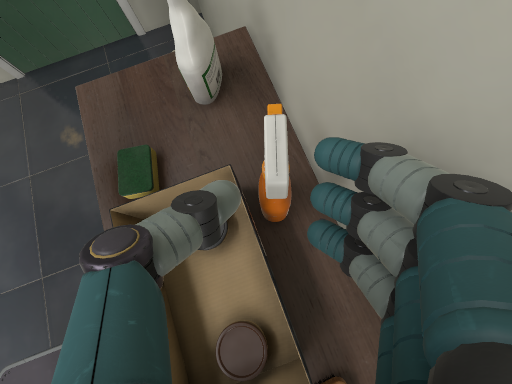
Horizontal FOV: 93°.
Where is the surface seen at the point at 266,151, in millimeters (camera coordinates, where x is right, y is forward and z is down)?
(11, 250, -41)

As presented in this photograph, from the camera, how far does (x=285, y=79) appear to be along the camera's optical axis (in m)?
0.44

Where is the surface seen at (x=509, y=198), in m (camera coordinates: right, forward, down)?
(0.096, 0.092, 0.002)

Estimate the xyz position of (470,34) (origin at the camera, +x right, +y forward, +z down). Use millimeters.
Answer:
(110, 125, -81)

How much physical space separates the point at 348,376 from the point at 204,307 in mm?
254

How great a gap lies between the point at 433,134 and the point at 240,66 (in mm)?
473

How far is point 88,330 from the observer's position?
0.283ft

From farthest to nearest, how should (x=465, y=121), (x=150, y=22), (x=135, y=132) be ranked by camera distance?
(x=150, y=22), (x=135, y=132), (x=465, y=121)

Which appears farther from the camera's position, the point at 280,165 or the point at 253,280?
the point at 253,280

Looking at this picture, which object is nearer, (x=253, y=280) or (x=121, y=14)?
(x=253, y=280)

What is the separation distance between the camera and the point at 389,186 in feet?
0.42

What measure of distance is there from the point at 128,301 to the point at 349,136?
0.27 meters

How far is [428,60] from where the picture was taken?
0.15 meters

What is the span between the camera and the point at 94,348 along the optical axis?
80 millimetres

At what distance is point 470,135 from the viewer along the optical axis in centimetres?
14.5

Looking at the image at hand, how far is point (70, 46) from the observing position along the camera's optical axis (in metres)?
1.57

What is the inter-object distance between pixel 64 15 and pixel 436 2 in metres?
1.97

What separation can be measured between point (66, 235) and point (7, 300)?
0.41 metres

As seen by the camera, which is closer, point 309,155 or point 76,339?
point 76,339

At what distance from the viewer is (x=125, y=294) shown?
0.328ft

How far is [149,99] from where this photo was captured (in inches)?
21.26

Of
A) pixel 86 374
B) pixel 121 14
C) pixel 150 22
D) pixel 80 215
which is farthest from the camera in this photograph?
pixel 150 22

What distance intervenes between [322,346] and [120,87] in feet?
2.16
